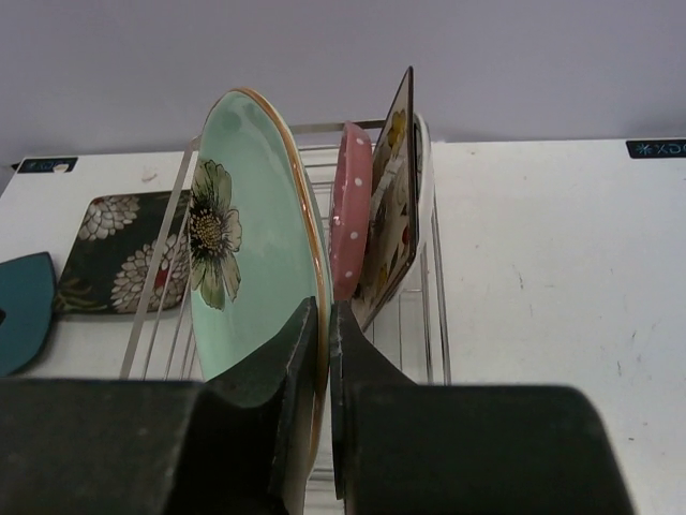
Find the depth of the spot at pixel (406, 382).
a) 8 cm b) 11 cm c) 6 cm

a) 8 cm

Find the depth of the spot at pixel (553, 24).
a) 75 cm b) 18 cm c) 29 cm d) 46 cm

d) 46 cm

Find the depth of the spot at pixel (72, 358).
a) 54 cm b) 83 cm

a) 54 cm

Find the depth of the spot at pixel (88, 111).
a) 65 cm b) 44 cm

a) 65 cm

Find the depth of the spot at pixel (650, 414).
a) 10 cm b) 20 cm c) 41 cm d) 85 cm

c) 41 cm

